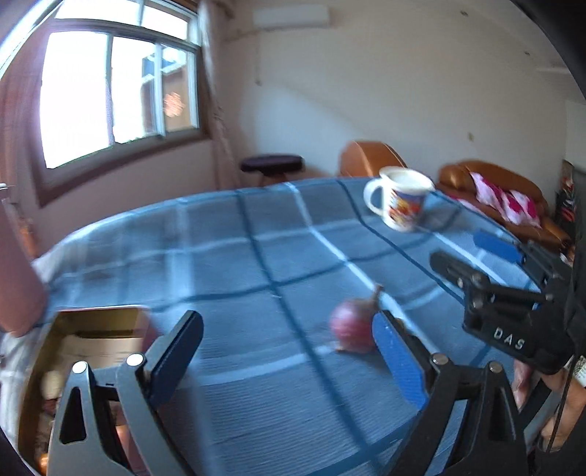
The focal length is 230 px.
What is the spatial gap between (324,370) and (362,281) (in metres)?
0.12

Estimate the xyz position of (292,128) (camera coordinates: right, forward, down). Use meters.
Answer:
(0.064, 2.134, -1.298)

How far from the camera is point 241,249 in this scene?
0.32 m

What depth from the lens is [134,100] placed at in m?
1.03

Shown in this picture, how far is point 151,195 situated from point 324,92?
189.9cm

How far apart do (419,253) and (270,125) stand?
231.1 cm

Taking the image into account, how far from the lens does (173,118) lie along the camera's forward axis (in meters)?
1.55

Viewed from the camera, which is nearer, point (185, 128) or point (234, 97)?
point (185, 128)

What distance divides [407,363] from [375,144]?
150.8cm

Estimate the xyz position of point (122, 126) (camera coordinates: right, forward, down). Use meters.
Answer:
(-1.083, 1.005, -0.822)

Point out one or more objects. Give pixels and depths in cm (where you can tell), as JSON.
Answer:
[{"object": "dry stalk", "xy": [377, 294], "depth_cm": 17.3}, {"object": "metal tray", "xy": [88, 322]}]

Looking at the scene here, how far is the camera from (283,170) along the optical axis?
6.309 feet

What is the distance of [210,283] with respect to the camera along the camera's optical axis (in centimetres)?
25.9

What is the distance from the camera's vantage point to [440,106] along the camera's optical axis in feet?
5.37

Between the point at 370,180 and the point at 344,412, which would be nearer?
the point at 344,412

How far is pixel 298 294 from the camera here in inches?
9.78

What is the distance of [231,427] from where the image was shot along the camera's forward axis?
0.397 ft

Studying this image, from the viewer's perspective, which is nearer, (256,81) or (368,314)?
(368,314)
